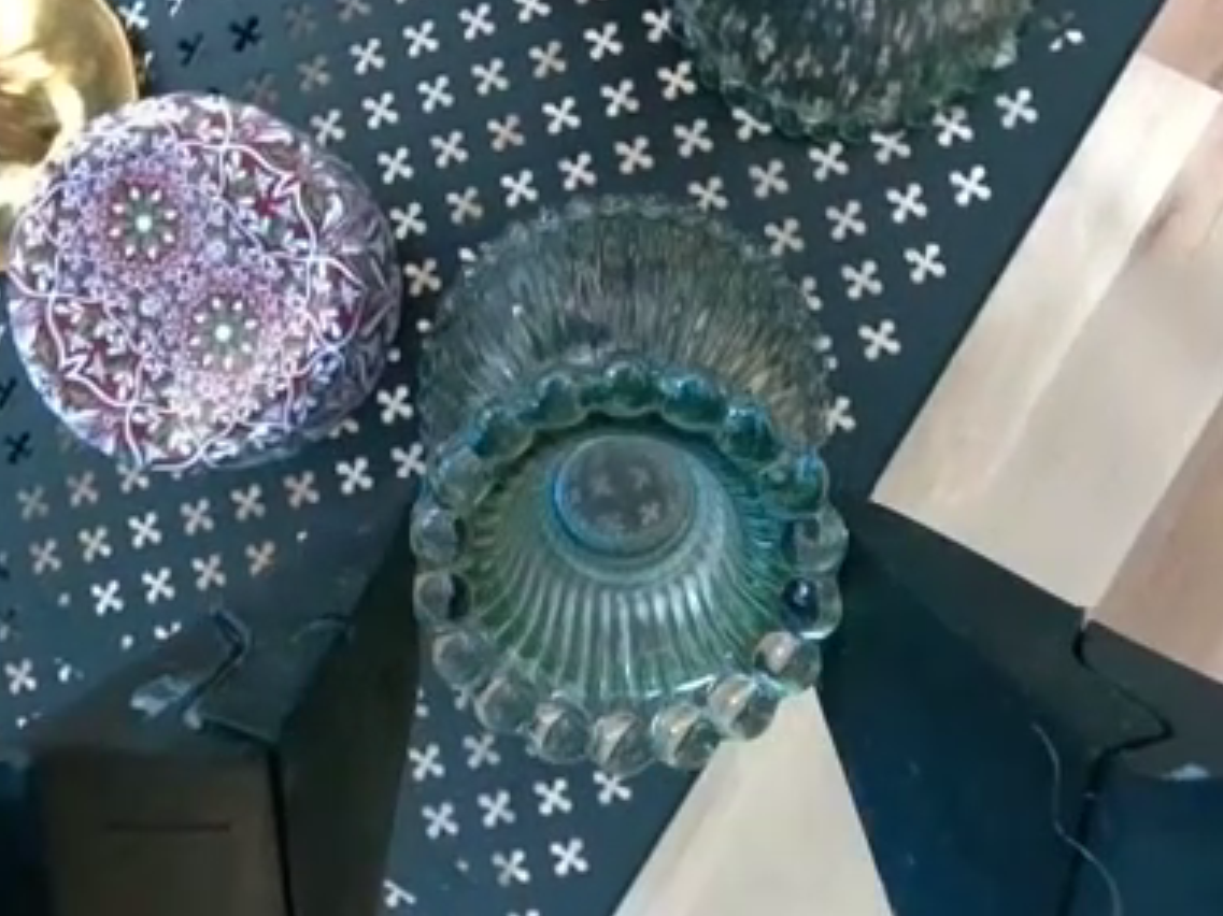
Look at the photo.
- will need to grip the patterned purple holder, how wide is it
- I'd put it at 61 mm.
